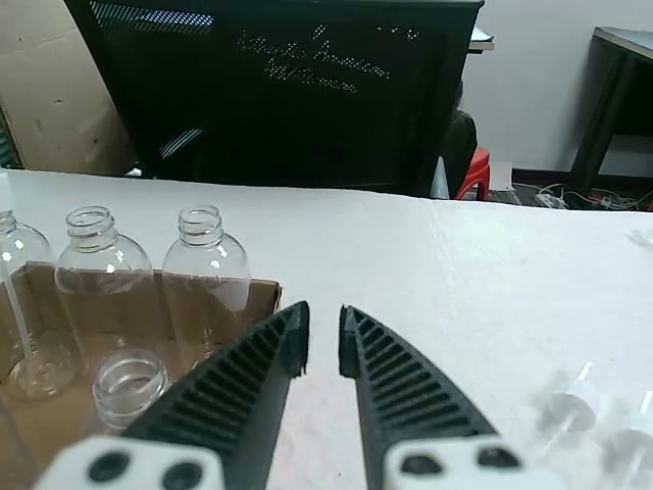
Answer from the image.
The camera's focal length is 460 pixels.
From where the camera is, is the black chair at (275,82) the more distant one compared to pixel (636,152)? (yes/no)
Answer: no
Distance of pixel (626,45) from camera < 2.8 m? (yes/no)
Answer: yes
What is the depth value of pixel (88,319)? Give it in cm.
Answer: 21.6 cm.
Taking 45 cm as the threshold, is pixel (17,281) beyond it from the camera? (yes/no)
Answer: no
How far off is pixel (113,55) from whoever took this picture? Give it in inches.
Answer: 23.2 in.
